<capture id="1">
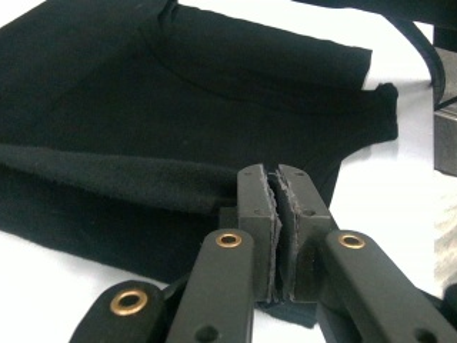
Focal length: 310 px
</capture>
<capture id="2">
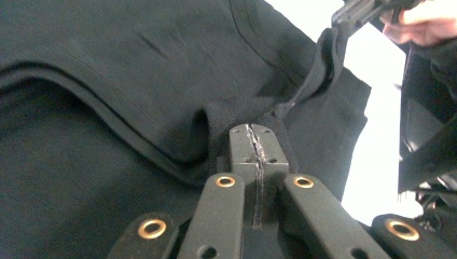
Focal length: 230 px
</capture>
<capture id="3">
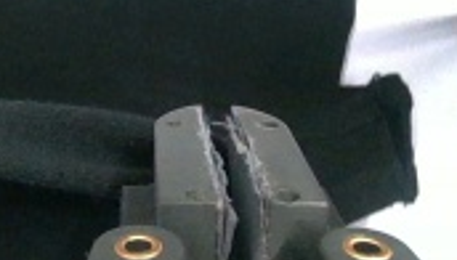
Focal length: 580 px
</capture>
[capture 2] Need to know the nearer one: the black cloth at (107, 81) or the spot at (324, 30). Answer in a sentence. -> The closer one is the black cloth at (107, 81).
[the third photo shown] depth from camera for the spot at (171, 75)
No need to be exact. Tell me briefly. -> Depth: 25 centimeters.
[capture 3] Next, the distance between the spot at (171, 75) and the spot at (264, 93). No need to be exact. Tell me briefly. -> 4 centimeters
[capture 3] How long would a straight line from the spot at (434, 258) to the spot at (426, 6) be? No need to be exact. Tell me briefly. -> Roughly 14 centimeters.
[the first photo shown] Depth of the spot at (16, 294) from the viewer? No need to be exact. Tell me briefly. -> Roughly 17 centimeters from the viewpoint.
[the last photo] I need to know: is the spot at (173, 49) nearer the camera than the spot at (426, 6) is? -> Yes
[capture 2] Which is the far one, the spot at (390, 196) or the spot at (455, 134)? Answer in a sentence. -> The spot at (455, 134) lies farther out.
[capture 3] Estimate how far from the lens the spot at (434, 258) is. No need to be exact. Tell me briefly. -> Maybe 22 centimeters.
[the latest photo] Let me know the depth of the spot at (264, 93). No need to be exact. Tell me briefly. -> Roughly 25 centimeters.
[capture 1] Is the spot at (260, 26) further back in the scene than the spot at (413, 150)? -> Yes
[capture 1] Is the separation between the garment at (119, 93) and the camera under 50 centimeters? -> Yes
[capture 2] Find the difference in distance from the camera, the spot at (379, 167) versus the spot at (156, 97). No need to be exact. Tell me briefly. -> Approximately 8 centimeters.
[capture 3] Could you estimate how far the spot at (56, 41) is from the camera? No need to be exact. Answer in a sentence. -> It's 25 centimeters away.
